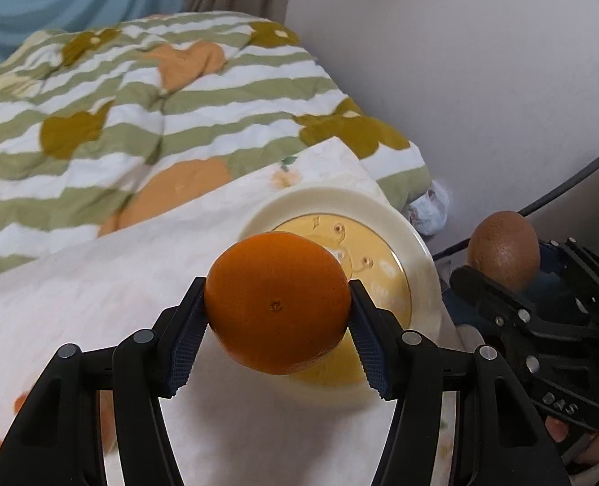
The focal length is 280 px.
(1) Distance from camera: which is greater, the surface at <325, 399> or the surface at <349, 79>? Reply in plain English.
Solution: Of the two, the surface at <325, 399> and the surface at <349, 79>, the farther is the surface at <349, 79>.
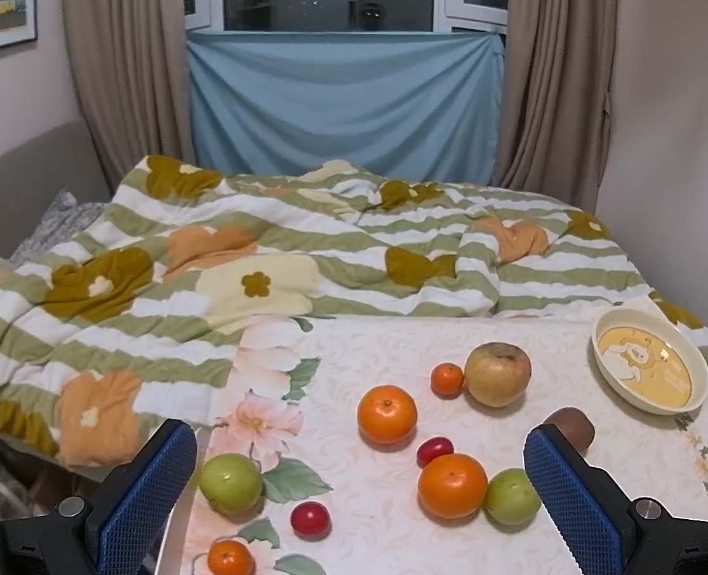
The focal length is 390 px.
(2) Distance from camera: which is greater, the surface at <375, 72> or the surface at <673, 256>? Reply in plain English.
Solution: Of the two, the surface at <375, 72> and the surface at <673, 256>, the farther is the surface at <375, 72>.
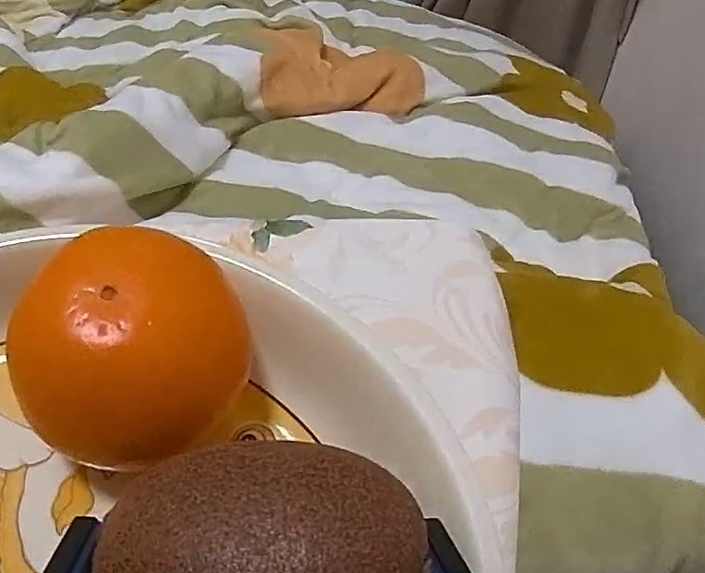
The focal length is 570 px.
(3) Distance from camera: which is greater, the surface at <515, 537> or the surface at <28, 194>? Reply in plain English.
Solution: Of the two, the surface at <515, 537> and the surface at <28, 194>, the farther is the surface at <28, 194>.
